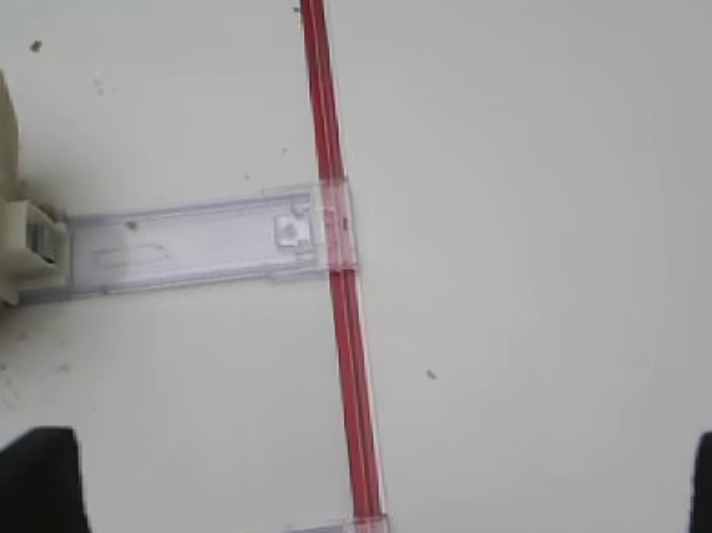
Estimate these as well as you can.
**Question:** What is the depth value of the point at <155, 20>?
**Answer:** about 39.8 cm

**Question:** What is the depth value of the point at <578, 279>?
**Answer:** about 35.1 cm

**Question:** What is the depth value of the point at <192, 331>?
**Answer:** about 35.1 cm

